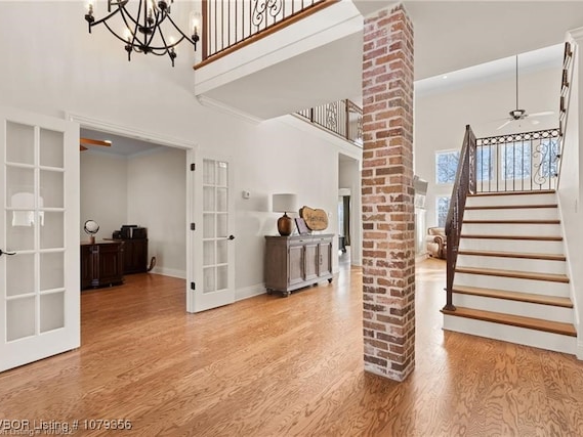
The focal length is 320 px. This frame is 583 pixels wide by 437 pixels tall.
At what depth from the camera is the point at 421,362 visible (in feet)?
8.71

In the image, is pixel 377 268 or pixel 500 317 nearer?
pixel 377 268

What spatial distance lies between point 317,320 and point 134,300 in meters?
2.89

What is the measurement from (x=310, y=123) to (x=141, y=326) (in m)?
4.59

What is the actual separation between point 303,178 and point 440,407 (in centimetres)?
473

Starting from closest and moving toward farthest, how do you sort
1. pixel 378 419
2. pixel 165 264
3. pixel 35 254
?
pixel 378 419 < pixel 35 254 < pixel 165 264

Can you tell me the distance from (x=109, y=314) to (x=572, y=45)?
5.82 m

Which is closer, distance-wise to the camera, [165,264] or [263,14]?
[263,14]

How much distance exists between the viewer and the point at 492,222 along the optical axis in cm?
420

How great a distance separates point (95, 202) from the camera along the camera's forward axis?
7117 mm

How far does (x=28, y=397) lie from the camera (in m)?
2.22

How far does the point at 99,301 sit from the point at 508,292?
5467 mm

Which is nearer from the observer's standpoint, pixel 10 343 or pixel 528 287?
pixel 10 343

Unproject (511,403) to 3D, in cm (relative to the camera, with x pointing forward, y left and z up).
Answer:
(204, -144, -122)

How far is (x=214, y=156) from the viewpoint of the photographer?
441 cm

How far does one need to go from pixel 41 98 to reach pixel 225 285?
9.68 ft

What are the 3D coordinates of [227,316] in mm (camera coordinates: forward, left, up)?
(3986, 792, -1231)

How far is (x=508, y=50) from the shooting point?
9.87 ft

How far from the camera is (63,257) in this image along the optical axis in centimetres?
300

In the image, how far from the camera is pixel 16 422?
1.95 metres

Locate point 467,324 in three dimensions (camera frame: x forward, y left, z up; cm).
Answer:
(331, -187, -113)

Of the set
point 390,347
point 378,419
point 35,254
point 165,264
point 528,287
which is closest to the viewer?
point 378,419

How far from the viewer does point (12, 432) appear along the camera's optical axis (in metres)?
1.87
